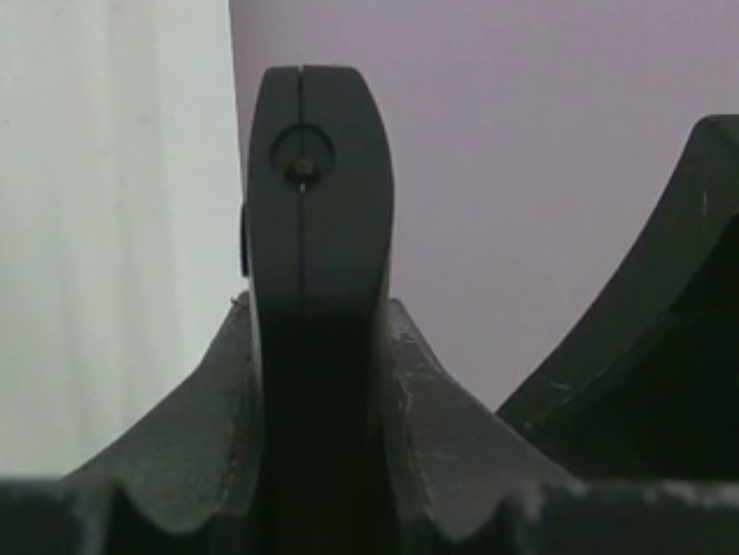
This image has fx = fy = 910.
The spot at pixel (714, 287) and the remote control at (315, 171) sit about 9.2 cm from each other.
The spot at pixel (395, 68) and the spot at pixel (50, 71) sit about 40.4 cm from each other.
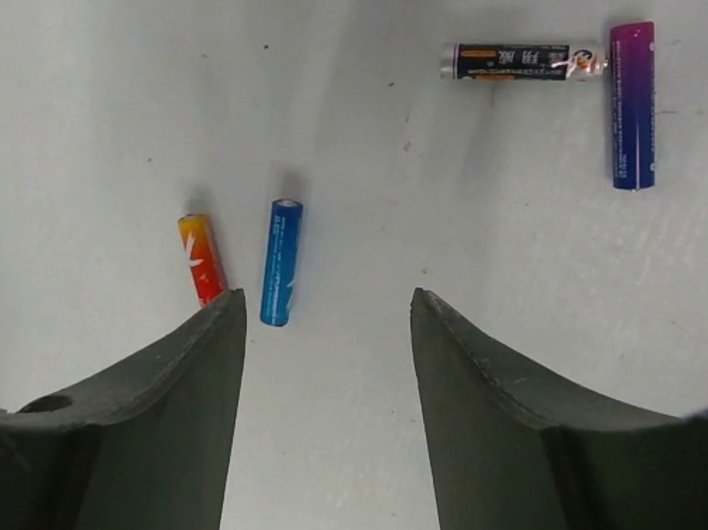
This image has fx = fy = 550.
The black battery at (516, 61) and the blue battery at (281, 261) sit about 9.3 cm from each other.
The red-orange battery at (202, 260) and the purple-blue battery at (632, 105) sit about 13.9 cm from each other.
